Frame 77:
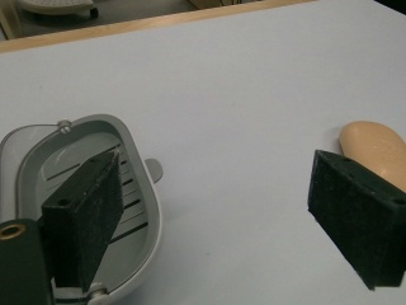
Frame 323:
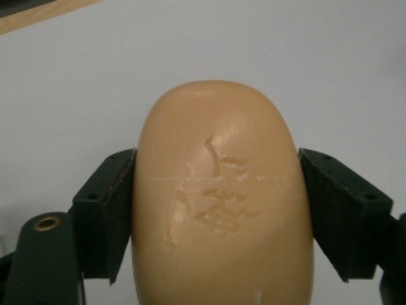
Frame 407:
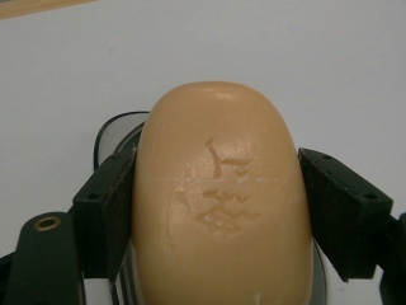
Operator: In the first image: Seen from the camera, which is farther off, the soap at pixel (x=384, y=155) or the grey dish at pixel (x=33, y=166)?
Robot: The soap
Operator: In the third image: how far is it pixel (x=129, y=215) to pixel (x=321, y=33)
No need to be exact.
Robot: 10 inches
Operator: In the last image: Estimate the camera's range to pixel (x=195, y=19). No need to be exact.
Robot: 11 inches
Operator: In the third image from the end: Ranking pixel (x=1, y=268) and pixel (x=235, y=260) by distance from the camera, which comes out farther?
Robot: Pixel (x=235, y=260)
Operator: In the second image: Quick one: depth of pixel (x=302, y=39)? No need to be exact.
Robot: 12 inches
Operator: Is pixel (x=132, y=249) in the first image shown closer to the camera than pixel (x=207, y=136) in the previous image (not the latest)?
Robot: No
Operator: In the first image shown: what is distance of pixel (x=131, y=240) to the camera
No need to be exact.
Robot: 6 inches
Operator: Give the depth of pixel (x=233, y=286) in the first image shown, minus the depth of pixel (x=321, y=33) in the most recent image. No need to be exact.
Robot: -3 inches
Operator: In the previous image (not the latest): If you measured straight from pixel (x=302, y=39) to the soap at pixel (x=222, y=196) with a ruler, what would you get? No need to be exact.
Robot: 12 inches
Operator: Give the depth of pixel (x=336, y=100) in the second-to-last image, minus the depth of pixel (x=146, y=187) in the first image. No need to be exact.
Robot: 4 inches
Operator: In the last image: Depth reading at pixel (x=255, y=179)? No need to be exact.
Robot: 3 inches
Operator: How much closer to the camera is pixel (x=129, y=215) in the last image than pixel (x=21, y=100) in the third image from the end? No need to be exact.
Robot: 8 inches
